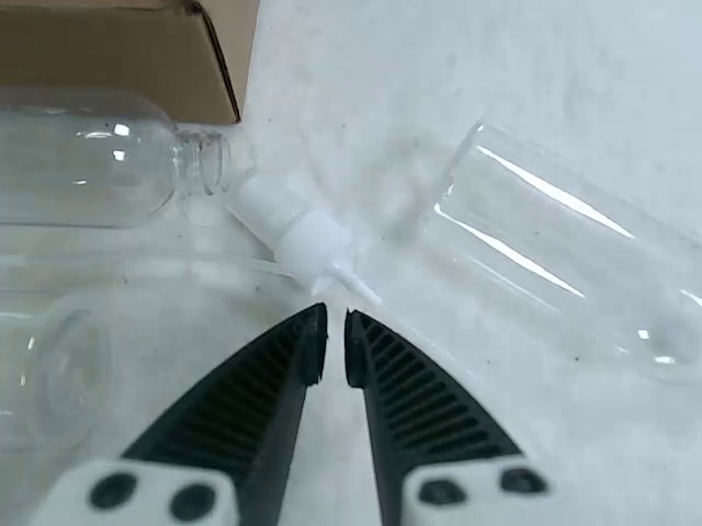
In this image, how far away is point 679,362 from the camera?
18.4cm

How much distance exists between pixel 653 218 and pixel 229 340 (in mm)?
171

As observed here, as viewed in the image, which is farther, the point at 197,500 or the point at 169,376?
the point at 169,376

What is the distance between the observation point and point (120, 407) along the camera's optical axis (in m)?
0.159

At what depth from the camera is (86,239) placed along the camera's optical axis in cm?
17.6

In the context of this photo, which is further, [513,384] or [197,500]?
[513,384]

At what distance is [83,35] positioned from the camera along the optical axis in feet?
0.456

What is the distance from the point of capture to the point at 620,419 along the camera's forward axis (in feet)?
0.574

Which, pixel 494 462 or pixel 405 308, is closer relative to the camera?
pixel 494 462

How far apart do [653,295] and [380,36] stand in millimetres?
153

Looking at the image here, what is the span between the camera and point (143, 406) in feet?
0.525

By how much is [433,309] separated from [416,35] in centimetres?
12.2

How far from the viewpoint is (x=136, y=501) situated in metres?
0.070

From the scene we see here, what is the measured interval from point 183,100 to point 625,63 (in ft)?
0.626

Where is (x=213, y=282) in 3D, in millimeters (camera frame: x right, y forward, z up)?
(-52, 174, -7)

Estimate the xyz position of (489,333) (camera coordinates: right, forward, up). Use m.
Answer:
(0.047, 0.180, -0.026)

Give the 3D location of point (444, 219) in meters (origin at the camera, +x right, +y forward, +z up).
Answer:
(0.033, 0.192, 0.017)

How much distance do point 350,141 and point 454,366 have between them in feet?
0.314

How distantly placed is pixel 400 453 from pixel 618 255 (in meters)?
0.146

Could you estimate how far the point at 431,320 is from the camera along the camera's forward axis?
0.587ft

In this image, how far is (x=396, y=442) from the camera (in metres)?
0.089
